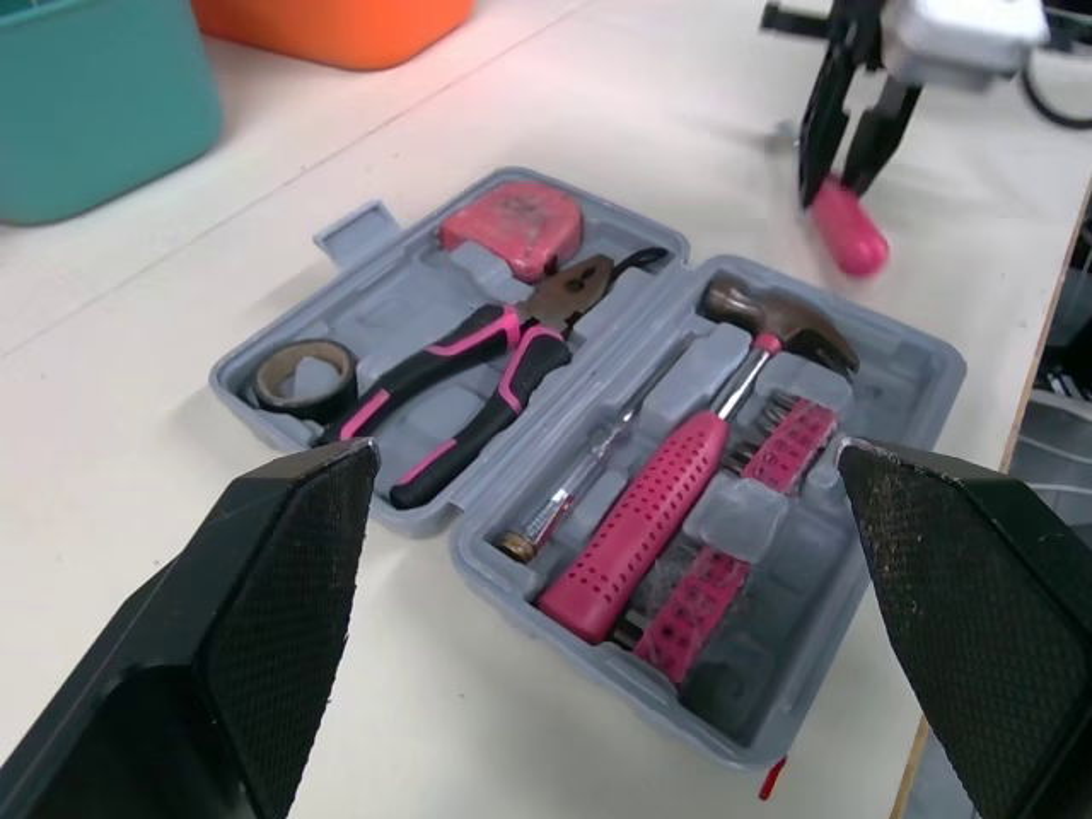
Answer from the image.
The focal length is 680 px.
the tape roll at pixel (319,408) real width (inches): 1.8
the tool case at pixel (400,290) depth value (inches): 12.8
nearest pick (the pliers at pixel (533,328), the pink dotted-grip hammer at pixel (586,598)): pink dotted-grip hammer
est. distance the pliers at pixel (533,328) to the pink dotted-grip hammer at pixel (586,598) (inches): 4.9
